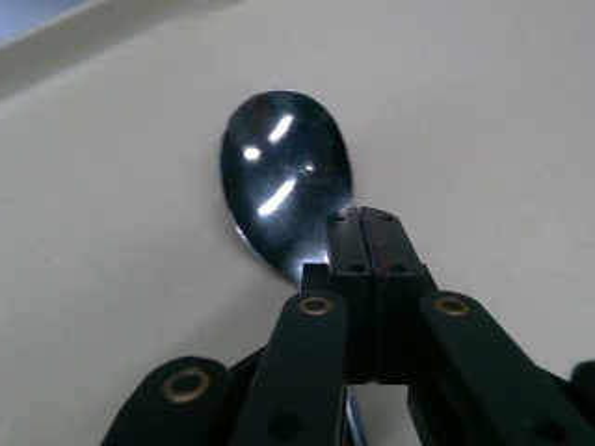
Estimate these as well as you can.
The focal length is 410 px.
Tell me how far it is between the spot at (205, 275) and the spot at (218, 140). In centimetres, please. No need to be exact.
They're about 4 cm apart.
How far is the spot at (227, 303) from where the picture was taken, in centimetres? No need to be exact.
Close to 11 cm.
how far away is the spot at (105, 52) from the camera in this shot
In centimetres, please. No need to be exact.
Roughly 14 cm from the viewpoint.
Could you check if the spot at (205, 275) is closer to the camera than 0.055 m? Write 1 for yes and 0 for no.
0
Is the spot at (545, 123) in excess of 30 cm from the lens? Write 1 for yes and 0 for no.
0
